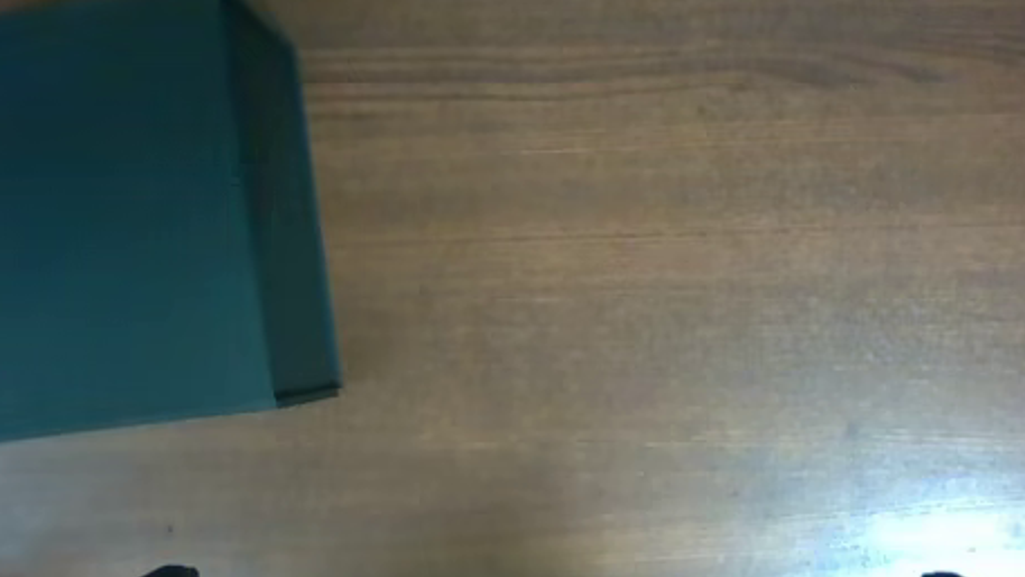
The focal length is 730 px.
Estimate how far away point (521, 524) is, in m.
0.384
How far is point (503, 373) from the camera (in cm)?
38.3
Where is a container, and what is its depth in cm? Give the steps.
Position in the image: (59, 218)
Opposite edges: (41, 8), (94, 426)
Size in pixels = √((94 - 41)² + (426 - 8)²) = 421 px
True size ≈ 17.9 cm
Distance from the camera = focal length × true size / size in pixels = 730 × 17.9 / 421 = 31.0 cm
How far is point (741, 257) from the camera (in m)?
0.376
